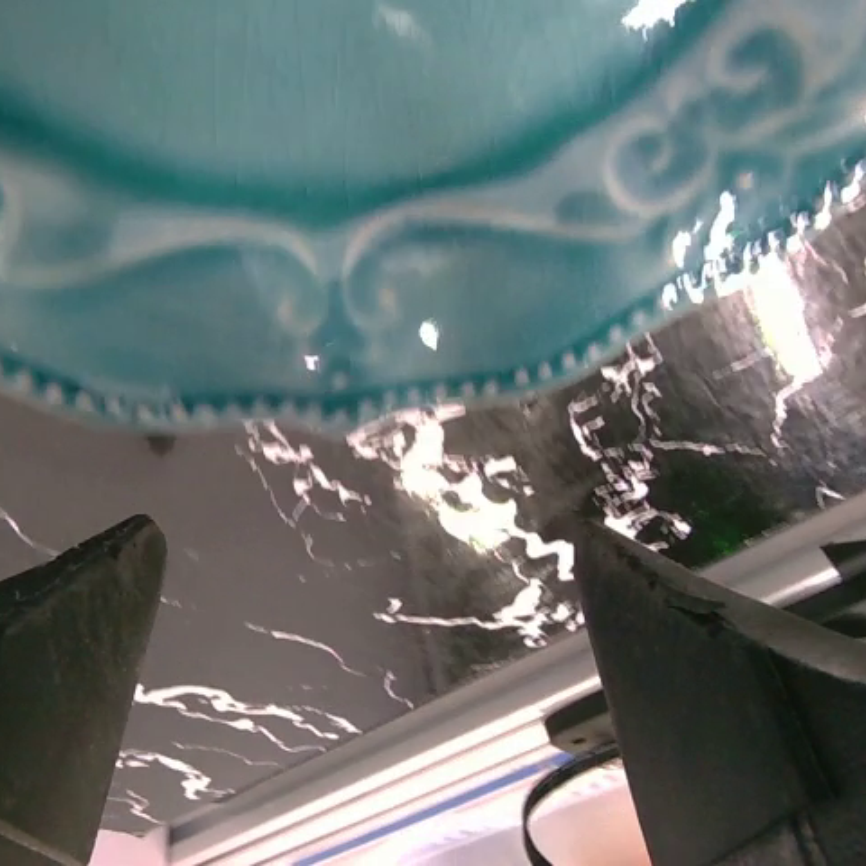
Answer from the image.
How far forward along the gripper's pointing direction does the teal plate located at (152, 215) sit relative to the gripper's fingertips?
2.1 centimetres along the approach axis.
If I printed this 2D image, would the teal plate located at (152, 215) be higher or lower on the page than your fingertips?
In the 2D image, the teal plate located at (152, 215) appears higher than the fingertips.
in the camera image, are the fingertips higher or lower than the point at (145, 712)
The fingertips are higher in the camera image.
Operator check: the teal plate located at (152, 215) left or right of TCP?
Left!
